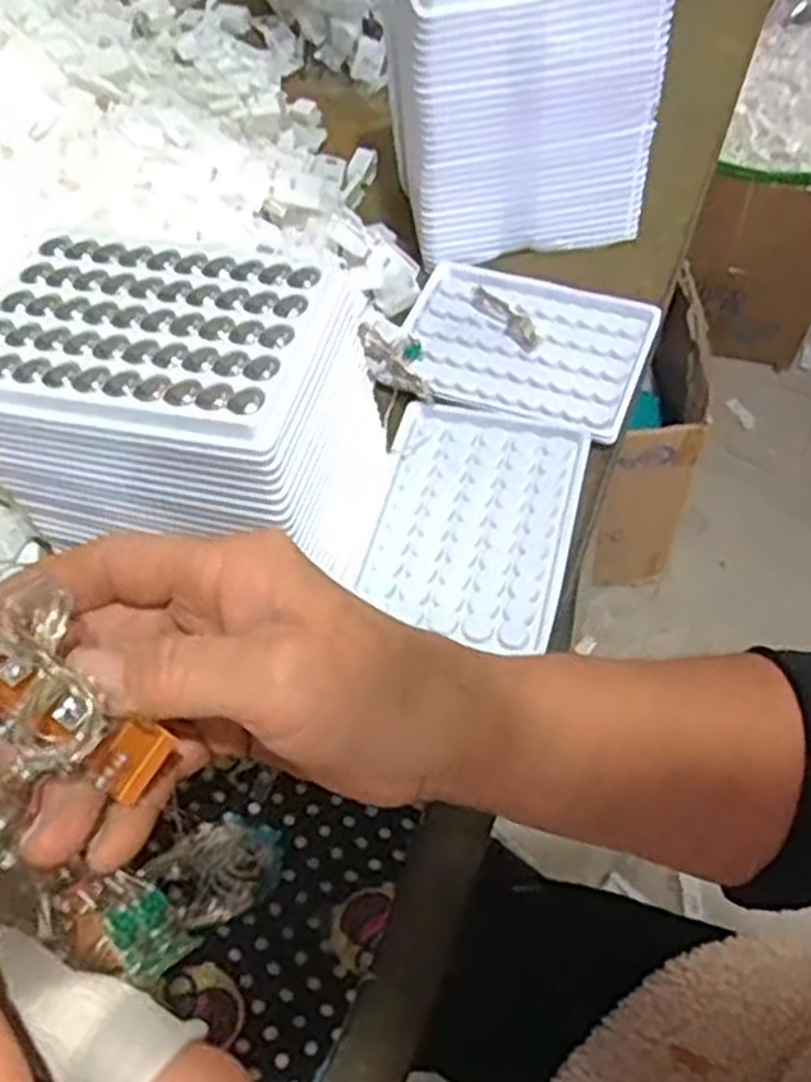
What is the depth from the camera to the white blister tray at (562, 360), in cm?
49.5
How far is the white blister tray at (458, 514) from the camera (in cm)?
44.0
